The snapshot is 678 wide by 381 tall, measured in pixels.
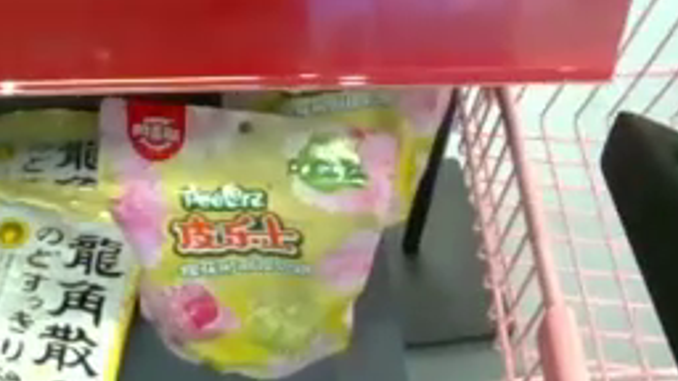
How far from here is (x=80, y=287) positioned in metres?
0.60

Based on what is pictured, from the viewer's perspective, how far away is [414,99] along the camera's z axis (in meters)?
0.61

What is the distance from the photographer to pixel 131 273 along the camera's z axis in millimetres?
619

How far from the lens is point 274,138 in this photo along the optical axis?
0.49 meters

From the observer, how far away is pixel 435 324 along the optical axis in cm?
116.5

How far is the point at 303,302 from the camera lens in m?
0.55

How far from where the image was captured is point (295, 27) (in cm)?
24.6

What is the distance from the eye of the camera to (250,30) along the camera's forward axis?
0.799 ft

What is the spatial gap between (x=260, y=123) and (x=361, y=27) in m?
0.25

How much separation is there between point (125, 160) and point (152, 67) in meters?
0.27

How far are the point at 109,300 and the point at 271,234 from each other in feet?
0.53

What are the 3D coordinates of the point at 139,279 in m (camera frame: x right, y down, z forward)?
(-0.133, 0.059, 0.565)

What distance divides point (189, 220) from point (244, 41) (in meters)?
0.28

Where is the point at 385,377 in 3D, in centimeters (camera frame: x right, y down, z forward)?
(2.8, 12.8, 61.7)

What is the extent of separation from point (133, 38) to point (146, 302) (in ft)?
1.23

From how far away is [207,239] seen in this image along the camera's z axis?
1.712 feet

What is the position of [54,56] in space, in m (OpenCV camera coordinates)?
(-0.081, -0.038, 0.238)
